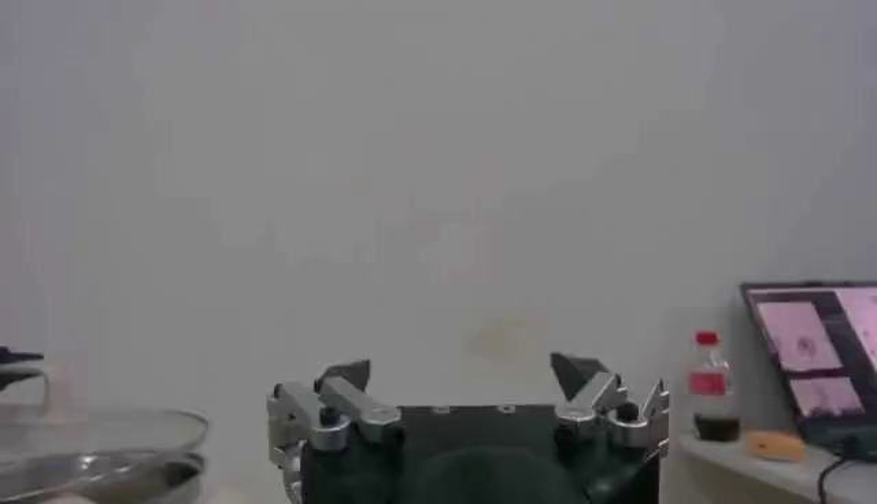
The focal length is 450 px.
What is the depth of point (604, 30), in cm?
82.2
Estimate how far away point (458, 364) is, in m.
0.746
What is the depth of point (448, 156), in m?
0.760
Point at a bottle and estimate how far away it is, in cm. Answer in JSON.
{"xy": [717, 417], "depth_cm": 70.1}
